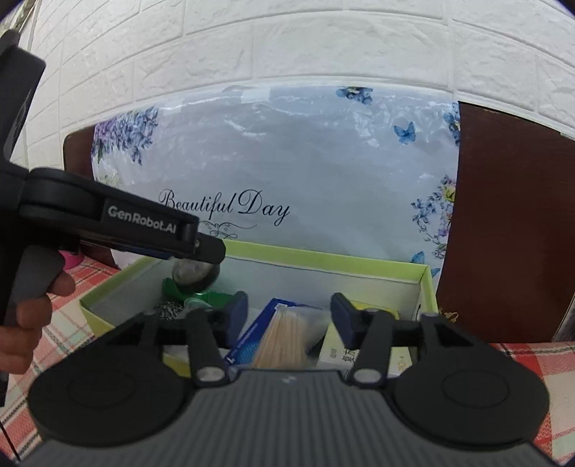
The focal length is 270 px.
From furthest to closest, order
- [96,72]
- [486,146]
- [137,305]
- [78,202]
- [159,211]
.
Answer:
[96,72] → [137,305] → [486,146] → [159,211] → [78,202]

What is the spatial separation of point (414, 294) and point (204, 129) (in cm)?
26.5

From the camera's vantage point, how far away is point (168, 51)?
0.835 ft

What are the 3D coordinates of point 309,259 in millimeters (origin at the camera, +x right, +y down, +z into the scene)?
(20, 24, 255)

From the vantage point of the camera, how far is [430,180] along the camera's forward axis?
0.201 metres

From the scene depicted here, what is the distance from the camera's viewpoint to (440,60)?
0.177m

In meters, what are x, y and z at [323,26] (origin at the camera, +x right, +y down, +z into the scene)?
(0.033, -0.200, 0.199)

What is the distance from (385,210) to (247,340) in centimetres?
16.3

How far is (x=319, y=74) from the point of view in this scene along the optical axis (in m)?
0.220

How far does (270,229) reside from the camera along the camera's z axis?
267 mm

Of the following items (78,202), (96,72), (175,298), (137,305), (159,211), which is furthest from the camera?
(96,72)

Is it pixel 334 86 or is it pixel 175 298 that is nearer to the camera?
pixel 334 86

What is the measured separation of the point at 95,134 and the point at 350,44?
14.99 inches

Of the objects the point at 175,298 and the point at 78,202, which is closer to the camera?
the point at 78,202

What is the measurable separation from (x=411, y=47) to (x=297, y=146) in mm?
148

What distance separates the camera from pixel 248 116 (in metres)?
0.233

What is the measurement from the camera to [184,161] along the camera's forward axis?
272 mm

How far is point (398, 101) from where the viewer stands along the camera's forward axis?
0.188 metres

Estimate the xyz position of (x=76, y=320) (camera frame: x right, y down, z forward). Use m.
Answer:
(-0.284, 0.115, 0.258)

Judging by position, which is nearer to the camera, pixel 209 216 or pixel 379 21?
pixel 379 21

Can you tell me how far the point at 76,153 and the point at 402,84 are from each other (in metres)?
0.512

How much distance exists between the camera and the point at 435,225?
8.35 inches

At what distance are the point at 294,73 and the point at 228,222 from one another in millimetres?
169
